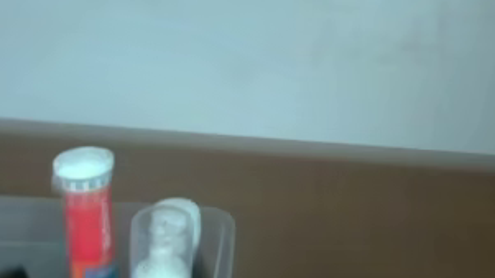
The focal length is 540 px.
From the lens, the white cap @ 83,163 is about twelve inches away.
